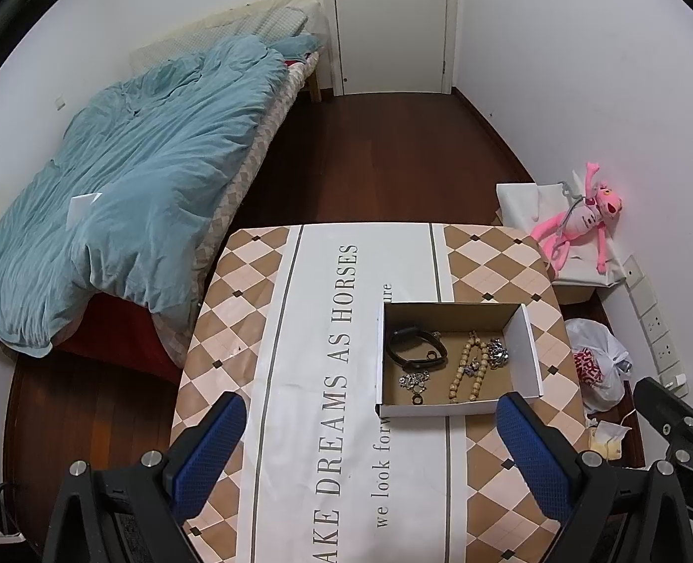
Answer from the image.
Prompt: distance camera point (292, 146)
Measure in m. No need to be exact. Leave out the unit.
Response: 1.64

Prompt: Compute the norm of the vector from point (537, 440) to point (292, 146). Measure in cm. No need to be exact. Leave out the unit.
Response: 182

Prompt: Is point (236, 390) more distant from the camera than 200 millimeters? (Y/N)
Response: Y

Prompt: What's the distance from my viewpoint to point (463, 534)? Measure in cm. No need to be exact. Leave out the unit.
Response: 24

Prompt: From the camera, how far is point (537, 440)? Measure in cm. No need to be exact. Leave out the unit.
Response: 7

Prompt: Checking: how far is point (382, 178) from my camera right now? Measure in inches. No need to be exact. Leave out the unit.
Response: 54

